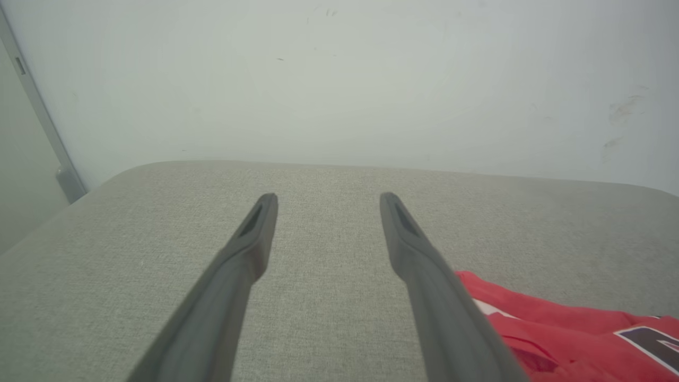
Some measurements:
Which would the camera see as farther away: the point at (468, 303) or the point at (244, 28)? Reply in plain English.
Probably the point at (244, 28).

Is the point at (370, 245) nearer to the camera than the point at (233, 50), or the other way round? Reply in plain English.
the point at (370, 245)

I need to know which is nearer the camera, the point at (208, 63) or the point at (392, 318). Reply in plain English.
Closer: the point at (392, 318)

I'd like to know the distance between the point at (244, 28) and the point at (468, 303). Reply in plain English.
Roughly 63.8 centimeters in a straight line.

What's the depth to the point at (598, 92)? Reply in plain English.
Estimated at 58.5 centimeters.

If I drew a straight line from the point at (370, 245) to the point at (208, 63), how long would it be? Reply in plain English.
The distance is about 55.1 centimeters.

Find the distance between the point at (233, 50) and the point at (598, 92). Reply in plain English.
I'd say 85.2 centimeters.

